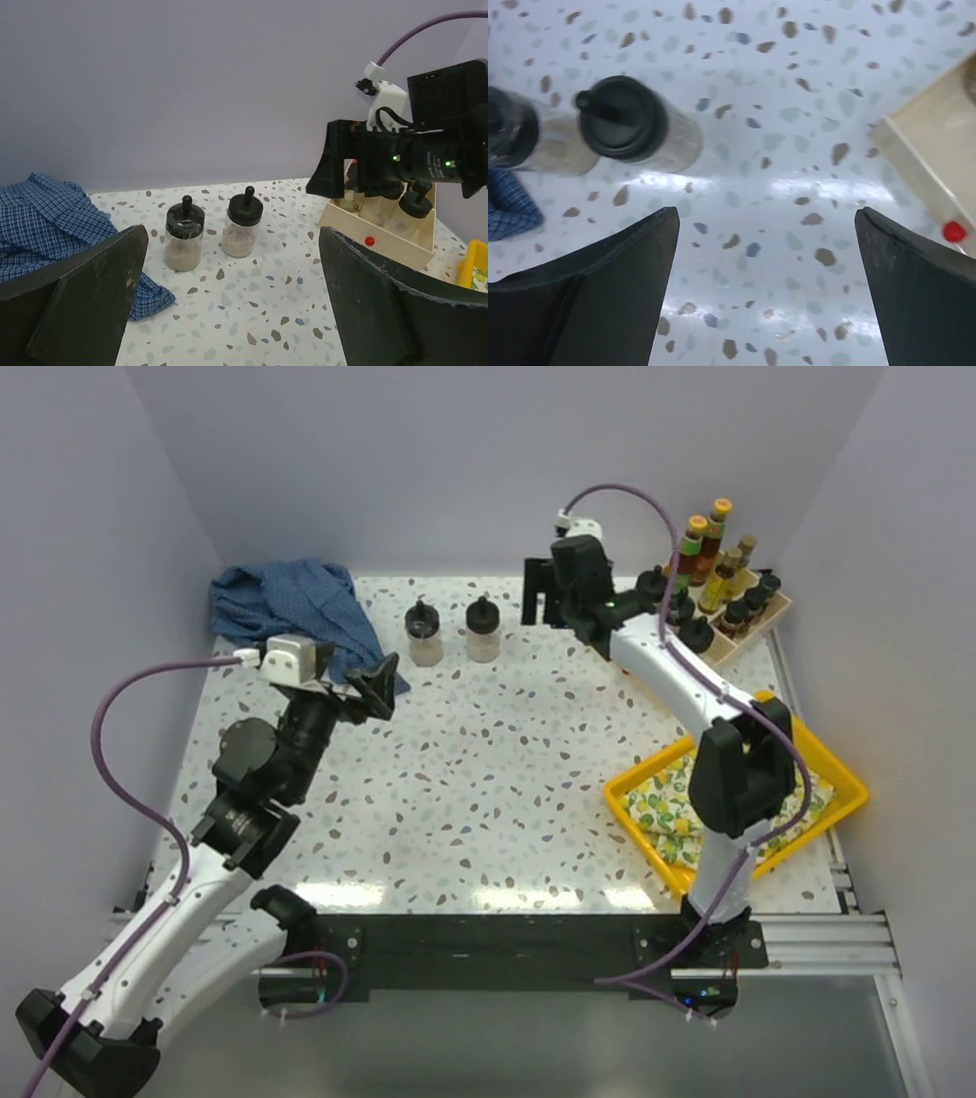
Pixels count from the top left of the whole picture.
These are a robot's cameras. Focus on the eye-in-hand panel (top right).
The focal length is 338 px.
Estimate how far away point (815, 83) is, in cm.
34.2
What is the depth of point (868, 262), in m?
0.13
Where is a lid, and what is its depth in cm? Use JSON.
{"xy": [619, 117], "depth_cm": 23.6}
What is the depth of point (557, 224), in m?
0.36
